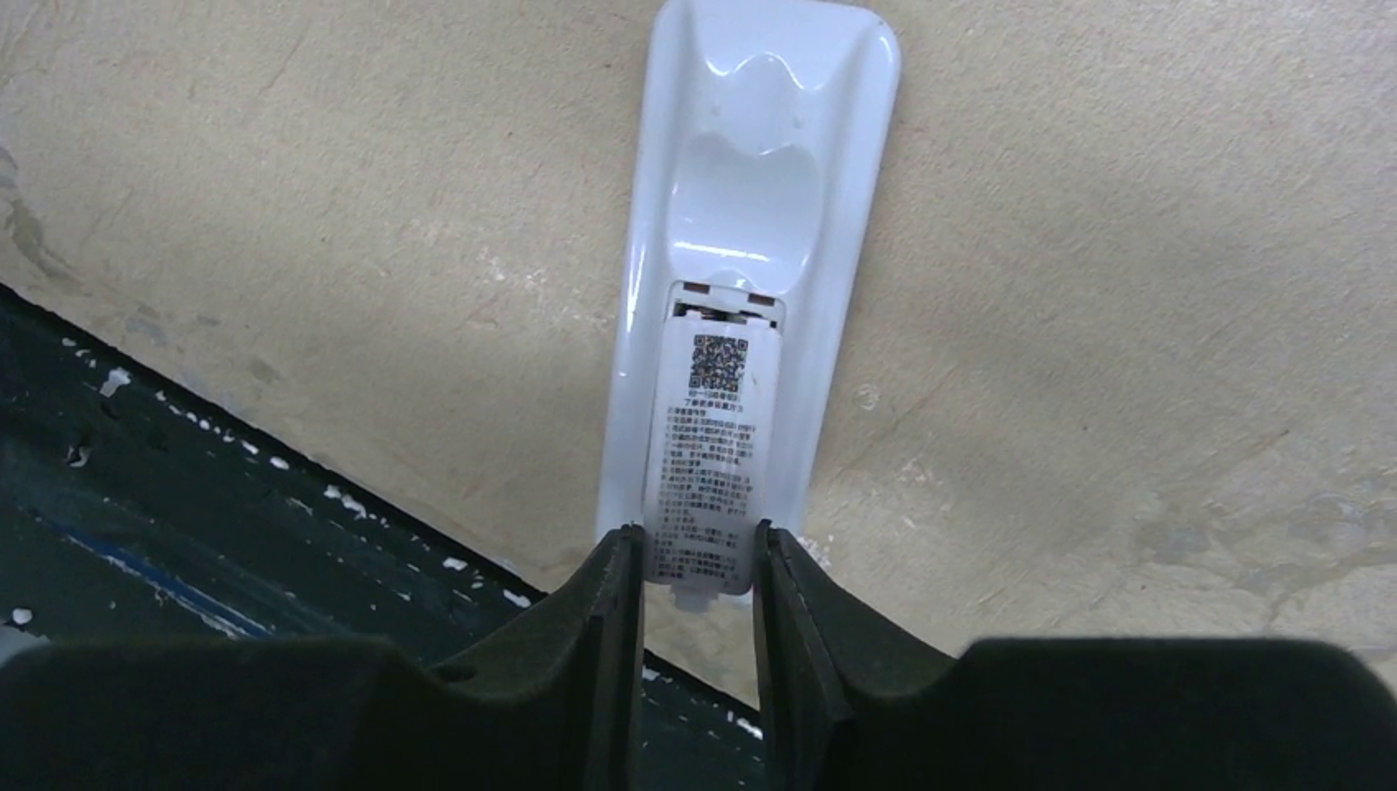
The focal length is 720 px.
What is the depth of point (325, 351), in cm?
19.1
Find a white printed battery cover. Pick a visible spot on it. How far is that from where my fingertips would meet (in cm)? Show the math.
Where the fingertips would meet: pixel (702, 532), depth ≈ 14.8 cm
White printed battery cover: pixel (720, 355), depth ≈ 13.9 cm
Forward = object depth − fingertip depth = 13.9 − 14.8 = -0.9 cm
Right of the fingertips ≈ 0.4 cm
Down from the fingertips ≈ -3.6 cm
Distance = √(forward² + right² + down²) = √((-0.9)² + 0.4² + (-3.6)²) = 3.7 cm
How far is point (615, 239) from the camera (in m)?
0.168
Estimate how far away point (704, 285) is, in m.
0.145
